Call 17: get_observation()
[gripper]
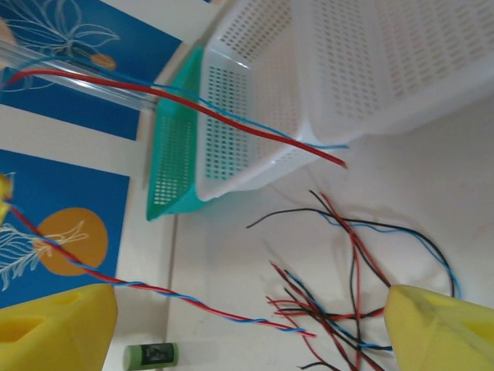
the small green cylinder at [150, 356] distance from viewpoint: 25.8 inches
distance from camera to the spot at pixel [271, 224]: 20.3 inches
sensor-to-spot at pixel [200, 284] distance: 26.5 inches
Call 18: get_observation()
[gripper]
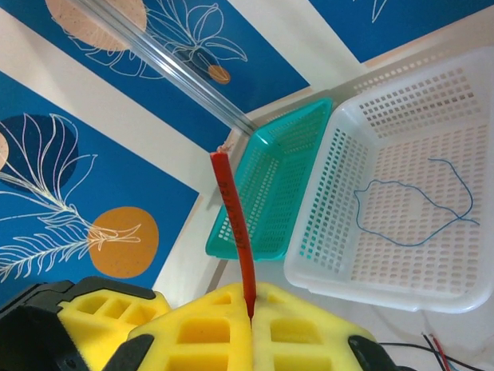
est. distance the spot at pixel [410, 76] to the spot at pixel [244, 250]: 20.1 inches
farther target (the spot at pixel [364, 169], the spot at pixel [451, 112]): the spot at pixel [364, 169]
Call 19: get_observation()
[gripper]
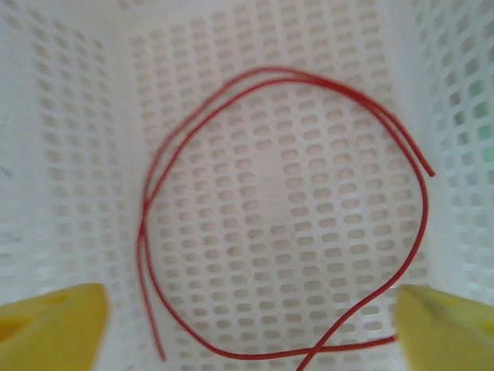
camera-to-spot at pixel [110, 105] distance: 8.6 inches
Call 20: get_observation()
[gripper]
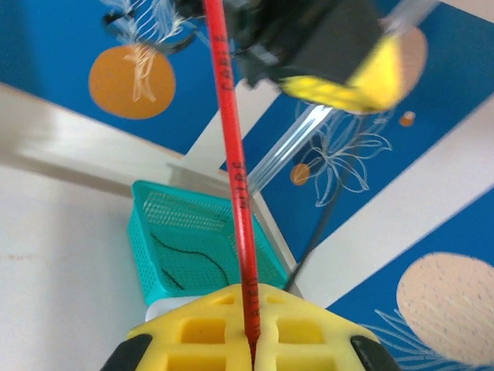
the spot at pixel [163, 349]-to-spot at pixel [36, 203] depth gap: 20.0 inches
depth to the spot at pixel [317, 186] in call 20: 30.6 inches
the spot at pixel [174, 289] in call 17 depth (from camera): 30.6 inches
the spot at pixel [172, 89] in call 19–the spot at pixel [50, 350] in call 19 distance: 7.3 inches
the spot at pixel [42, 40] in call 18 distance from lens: 25.4 inches
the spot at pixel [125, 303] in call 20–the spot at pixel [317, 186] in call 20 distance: 19.5 inches
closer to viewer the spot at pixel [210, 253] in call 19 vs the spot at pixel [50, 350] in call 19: the spot at pixel [50, 350] in call 19
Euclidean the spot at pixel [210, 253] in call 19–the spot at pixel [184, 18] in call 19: 6.6 inches
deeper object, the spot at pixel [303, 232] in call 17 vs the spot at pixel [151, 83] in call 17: the spot at pixel [151, 83] in call 17
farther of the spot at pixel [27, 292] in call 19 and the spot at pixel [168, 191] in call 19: the spot at pixel [168, 191] in call 19
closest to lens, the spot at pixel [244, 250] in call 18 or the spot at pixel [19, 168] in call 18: the spot at pixel [244, 250] in call 18
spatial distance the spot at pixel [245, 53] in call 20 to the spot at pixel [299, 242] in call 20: 25.5 inches
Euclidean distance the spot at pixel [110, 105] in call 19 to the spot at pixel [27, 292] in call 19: 5.0 inches
